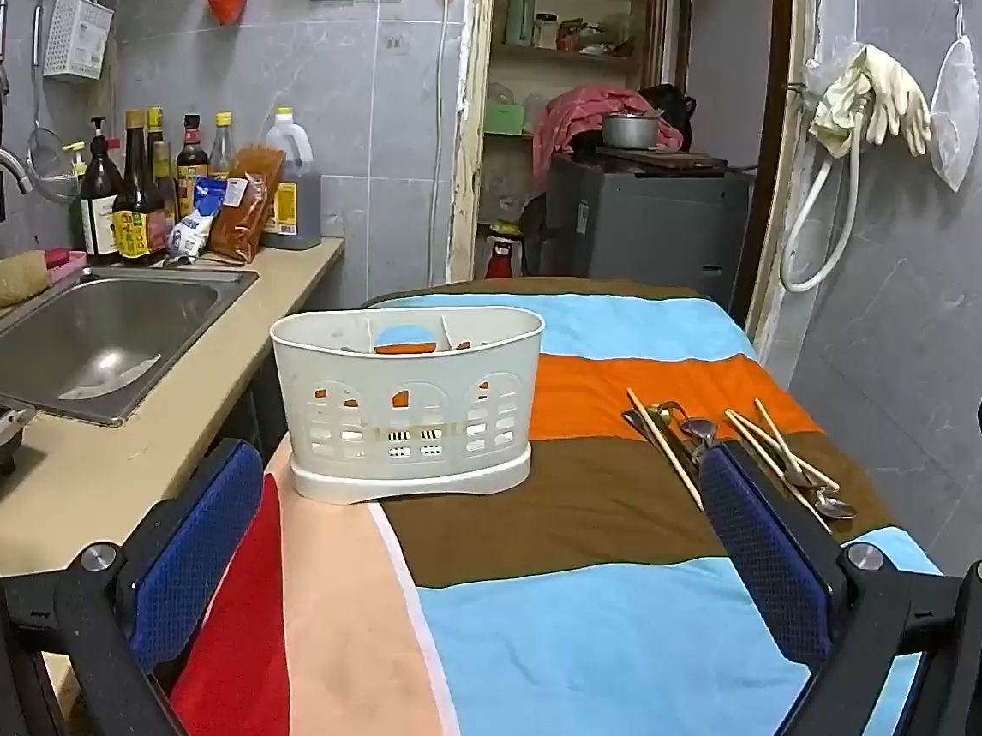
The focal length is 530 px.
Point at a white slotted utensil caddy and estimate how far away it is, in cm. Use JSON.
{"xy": [407, 410], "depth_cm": 33.8}
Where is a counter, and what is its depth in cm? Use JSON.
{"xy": [88, 470], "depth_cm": 32.3}
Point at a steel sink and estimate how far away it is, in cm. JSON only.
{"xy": [105, 333], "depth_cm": 72.1}
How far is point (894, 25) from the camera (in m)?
0.723
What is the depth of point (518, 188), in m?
2.175
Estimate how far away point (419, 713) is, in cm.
20.2
